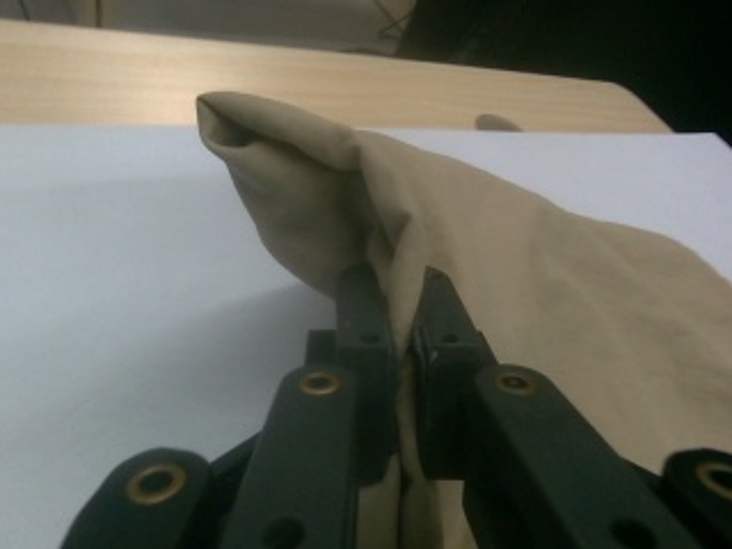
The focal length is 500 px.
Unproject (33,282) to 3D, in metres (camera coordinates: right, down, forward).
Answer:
(-0.100, 0.002, 0.144)

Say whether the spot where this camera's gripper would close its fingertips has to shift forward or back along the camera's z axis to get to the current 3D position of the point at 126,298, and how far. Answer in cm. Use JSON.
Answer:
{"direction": "forward", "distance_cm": 3.9}

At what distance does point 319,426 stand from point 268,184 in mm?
56

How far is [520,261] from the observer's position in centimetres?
21.0

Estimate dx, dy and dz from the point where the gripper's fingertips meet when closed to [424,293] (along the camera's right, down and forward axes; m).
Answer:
(0.007, -0.004, -0.016)

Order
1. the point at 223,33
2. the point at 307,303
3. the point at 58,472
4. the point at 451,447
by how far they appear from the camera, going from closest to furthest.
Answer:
the point at 451,447 < the point at 58,472 < the point at 307,303 < the point at 223,33

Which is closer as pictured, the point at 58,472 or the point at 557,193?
the point at 58,472

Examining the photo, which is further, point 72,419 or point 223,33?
point 223,33

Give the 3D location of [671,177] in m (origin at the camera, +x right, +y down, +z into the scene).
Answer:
(0.227, -0.073, 0.379)

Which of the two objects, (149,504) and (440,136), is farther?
(440,136)

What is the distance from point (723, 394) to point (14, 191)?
261mm

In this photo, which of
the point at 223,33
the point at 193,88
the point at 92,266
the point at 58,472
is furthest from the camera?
the point at 223,33

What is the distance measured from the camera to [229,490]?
0.063 metres

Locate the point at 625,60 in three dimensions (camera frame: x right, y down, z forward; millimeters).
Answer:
(606, -502, 1185)

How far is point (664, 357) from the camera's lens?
0.191 meters

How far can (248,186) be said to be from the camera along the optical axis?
0.348 ft

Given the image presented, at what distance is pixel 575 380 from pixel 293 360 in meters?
0.100

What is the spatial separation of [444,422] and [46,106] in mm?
226

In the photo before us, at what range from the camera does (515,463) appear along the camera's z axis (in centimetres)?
5.8

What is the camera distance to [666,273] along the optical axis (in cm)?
24.2

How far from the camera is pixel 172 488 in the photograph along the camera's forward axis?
0.055 m

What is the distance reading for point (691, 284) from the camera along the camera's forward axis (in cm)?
23.9

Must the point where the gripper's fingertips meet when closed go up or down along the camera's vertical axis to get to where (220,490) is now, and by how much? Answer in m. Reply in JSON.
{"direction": "down", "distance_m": 0.019}

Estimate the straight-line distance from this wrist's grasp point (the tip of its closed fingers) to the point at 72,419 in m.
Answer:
0.088

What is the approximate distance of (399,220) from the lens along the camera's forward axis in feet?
0.312

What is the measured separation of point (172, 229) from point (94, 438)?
7.6 cm

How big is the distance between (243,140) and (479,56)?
141.7 cm
